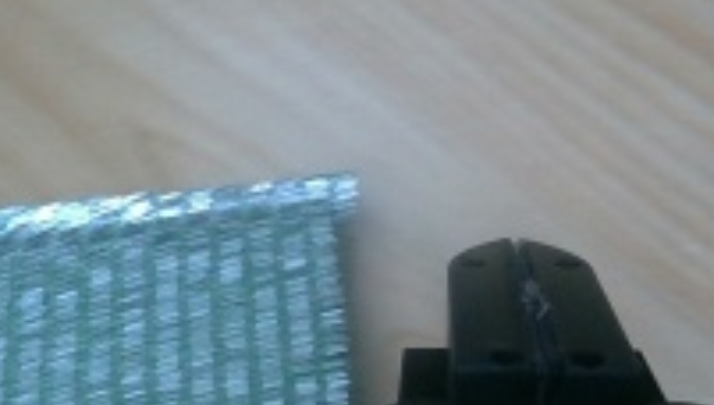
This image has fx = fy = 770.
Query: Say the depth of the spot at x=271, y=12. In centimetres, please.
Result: about 20.3 cm
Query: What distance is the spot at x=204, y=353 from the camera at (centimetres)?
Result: about 15.8 cm
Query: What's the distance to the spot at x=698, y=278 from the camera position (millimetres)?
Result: about 165 mm
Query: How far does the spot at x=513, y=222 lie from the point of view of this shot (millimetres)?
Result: about 173 mm
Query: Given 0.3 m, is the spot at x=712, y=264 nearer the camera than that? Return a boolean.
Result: true
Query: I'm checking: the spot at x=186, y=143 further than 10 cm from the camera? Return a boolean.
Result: true
